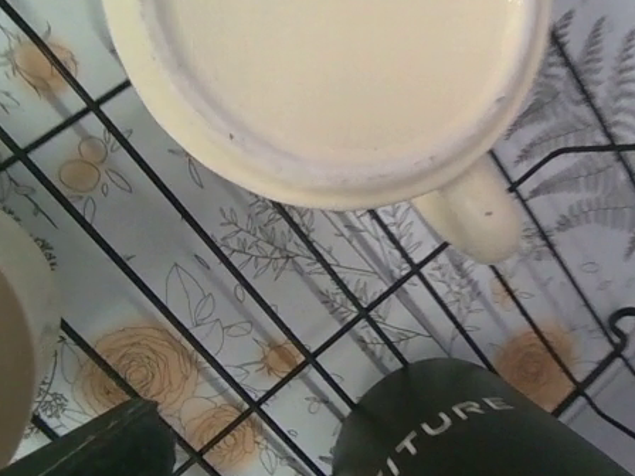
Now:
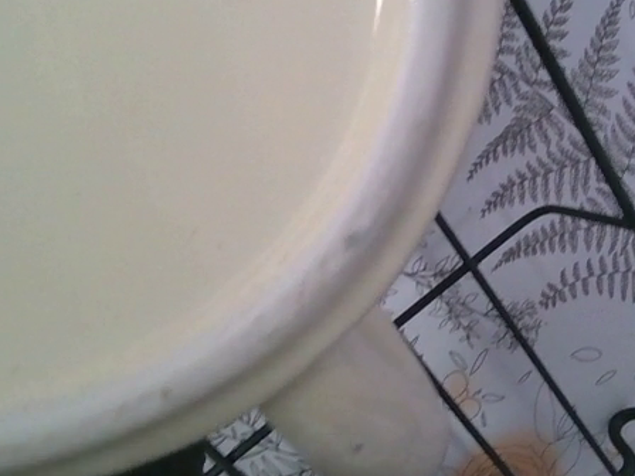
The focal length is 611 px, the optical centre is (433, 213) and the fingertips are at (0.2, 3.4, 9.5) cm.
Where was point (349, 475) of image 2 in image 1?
[480, 230]
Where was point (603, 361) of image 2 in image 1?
[602, 273]
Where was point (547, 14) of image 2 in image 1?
[557, 29]
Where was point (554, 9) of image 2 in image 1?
[560, 26]
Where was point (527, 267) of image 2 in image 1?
[546, 202]
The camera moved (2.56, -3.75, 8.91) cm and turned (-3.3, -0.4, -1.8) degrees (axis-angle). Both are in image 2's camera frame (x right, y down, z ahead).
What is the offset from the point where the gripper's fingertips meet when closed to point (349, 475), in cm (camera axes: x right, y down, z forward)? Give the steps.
Same point in image 1: (480, 230)
Lens distortion: small
With the camera's turn undone = (480, 230) rotated by (3.3, 0.4, 1.8) degrees = (484, 196)
Parallax in y = 196 - 475 = -279 px
Pixels from centre = 196 - 213 = -17 px
Depth = (focal length * move down - pixels from centre * move ahead) / parallax = (611 * (-3.75) - (-17) * 8.91) / (-279) = (-2291.25 - (-151.47)) / (-279) = -2139.78 / (-279) = 7.7 cm
Right of the camera = (x - centre x) * depth / focal length = (349 - 433) * 7.7 / 611 = -1.1 cm
Down from the camera = (y - centre y) * depth / focal length = (475 - 213) * 7.7 / 611 = 3.3 cm
From the fingertips = (right, down, depth) - fingertips = (-1.1, 3.3, 7.7) - (0.2, 3.4, 9.5) = (-1.3, -0.1, -1.8) cm
Between the fingers? yes
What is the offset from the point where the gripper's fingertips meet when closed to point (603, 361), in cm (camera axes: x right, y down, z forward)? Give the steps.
Same point in image 1: (602, 273)
Lens distortion: small
With the camera's turn undone = (602, 273) rotated by (3.3, 0.4, 1.8) degrees = (604, 243)
Parallax in y = 243 - 361 = -118 px
Pixels from centre = 243 - 213 = 30 px
Depth = (focal length * move down - pixels from centre * move ahead) / parallax = (611 * (-3.75) - 30 * 8.91) / (-118) = (-2291.25 - 267.3) / (-118) = -2558.55 / (-118) = 21.7 cm
Right of the camera = (x - centre x) * depth / focal length = (603 - 433) * 21.7 / 611 = 6.0 cm
Down from the camera = (y - centre y) * depth / focal length = (361 - 213) * 21.7 / 611 = 5.3 cm
From the fingertips = (right, down, depth) - fingertips = (6.0, 5.3, 21.7) - (0.2, 3.4, 9.5) = (5.8, 1.9, 12.2) cm
Between the fingers? no
